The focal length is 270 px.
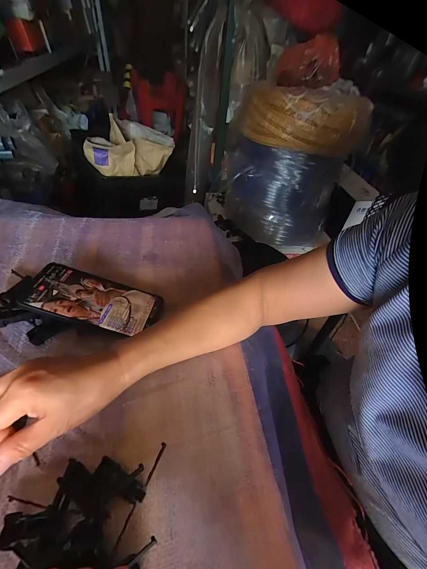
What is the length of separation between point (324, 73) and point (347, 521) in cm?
92.3

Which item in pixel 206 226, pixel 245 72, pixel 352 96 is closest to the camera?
pixel 206 226

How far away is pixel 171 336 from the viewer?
0.285 metres

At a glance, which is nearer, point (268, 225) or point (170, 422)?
point (170, 422)

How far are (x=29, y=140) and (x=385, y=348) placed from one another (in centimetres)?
120.9

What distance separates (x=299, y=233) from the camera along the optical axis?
92.2 centimetres

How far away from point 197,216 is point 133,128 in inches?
31.20

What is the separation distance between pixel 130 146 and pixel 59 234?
2.278 feet

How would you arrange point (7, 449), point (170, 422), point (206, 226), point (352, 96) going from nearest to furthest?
point (7, 449) < point (170, 422) < point (206, 226) < point (352, 96)

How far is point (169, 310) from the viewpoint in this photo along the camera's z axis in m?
0.380

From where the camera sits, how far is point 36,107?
111.3 centimetres

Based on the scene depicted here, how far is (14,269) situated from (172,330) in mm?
286

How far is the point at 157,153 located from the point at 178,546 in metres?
1.178

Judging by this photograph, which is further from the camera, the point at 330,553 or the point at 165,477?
the point at 330,553

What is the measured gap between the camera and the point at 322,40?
2.109 ft

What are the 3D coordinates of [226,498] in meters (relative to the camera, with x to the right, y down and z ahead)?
(0.012, 0.190, 0.240)

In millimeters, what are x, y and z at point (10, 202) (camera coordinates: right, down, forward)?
(-418, -168, 555)

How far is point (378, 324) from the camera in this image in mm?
234

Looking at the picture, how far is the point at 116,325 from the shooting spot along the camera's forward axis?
33.5 centimetres

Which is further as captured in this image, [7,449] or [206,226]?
[206,226]

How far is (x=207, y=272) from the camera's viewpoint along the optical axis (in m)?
0.459

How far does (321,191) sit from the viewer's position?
0.846 meters

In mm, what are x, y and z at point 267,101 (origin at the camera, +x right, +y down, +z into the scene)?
(141, -478, 706)
